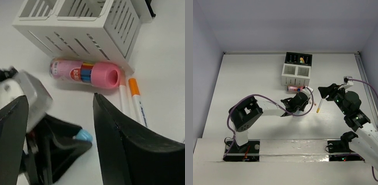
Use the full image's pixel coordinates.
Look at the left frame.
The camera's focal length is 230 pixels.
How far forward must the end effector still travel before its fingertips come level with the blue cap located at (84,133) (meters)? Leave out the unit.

0.064

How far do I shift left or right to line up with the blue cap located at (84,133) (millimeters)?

29 right

